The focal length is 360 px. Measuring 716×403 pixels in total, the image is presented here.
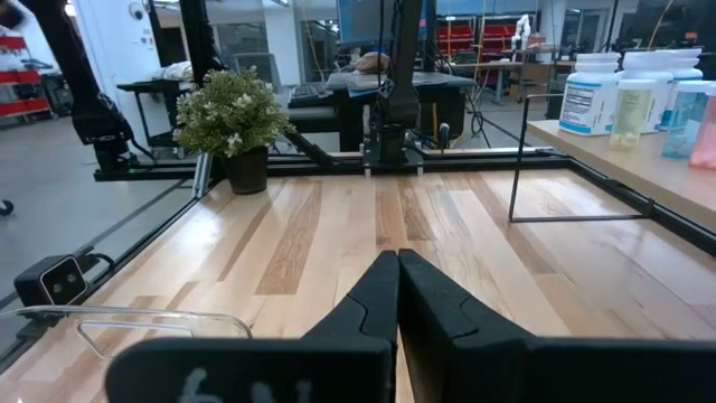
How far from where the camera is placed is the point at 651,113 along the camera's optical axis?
386 millimetres

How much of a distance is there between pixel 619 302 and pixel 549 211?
0.728 ft

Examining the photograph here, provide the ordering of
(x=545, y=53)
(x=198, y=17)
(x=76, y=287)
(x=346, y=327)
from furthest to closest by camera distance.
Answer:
(x=545, y=53), (x=198, y=17), (x=76, y=287), (x=346, y=327)

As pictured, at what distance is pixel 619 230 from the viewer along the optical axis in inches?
19.69

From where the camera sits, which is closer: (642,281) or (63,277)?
(63,277)

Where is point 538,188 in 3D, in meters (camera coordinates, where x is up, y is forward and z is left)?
(0.026, 0.649, -0.317)

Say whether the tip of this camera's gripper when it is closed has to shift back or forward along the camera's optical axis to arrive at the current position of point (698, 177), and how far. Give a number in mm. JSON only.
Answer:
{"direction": "forward", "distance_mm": 161}

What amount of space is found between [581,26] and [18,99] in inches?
211.53

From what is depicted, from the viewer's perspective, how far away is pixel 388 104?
2.226 feet

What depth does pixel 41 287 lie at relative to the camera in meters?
0.346

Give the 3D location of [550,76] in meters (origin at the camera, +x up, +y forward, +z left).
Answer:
(1.242, 3.544, -1.860)

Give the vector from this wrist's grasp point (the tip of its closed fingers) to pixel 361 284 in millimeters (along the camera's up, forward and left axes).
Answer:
(0, -28, 10)

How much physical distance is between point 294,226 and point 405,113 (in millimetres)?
312

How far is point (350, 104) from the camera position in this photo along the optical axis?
3.660 feet

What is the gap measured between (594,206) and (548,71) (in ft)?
11.762

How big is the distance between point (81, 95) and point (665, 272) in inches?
37.66

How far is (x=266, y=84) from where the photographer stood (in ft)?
2.105

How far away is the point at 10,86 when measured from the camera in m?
3.445

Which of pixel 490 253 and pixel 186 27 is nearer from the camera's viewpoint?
pixel 490 253

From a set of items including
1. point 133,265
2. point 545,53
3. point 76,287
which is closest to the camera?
point 76,287

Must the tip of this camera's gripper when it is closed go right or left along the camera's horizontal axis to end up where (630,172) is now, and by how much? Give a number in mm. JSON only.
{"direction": "right", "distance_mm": 203}

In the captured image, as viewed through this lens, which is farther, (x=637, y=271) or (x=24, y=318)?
(x=637, y=271)

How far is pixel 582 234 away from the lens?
491 millimetres

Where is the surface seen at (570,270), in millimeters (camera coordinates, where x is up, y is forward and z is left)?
(-77, 419, -242)

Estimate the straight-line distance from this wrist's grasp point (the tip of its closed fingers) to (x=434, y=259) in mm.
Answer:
356

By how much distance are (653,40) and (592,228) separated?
10.510 ft

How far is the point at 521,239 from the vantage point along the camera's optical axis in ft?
1.599
